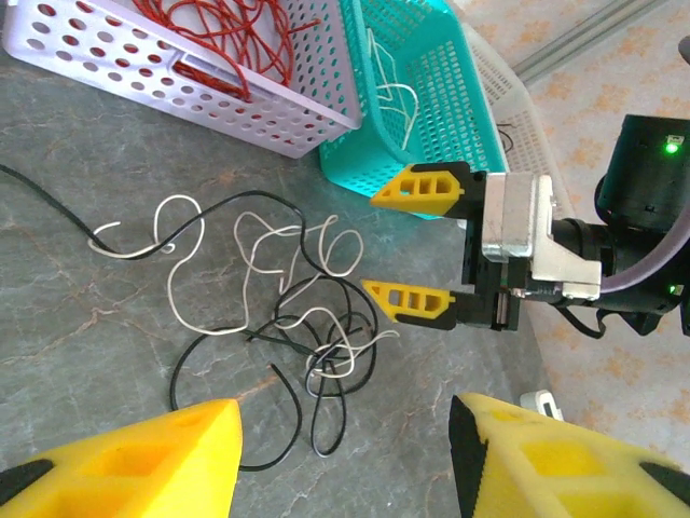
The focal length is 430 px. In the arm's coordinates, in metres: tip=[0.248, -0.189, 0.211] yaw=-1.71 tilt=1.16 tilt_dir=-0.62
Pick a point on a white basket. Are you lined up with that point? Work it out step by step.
White basket: pixel (121, 53)
Spot straight below the gripper: (71, 460)
Gap right in the image ≈ -0.048 m, after correcting for the viewing angle (in raw pixels, the point is right of the landing spot)
Gap up in the image ≈ 0.230 m
Image right, in the arm's axes = (cos(yaw), sin(yaw)) = (cos(-1.71), sin(-1.71)) = (-0.139, -0.990)
Image up, in the arm's axes = (-sin(yaw), cos(yaw)) = (0.990, -0.139)
Move = gap right * image right + gap up * image up = -0.048 * (-0.139, -0.990) + 0.230 * (0.990, -0.139) = (0.234, 0.016) m
New position = tip + move = (0.248, -0.189) + (0.234, 0.016) = (0.482, -0.173) m
Distance to move = sqrt(0.234^2 + 0.016^2) = 0.235 m
Lined up (within 0.02 m)? 0.235 >= 0.02, so no
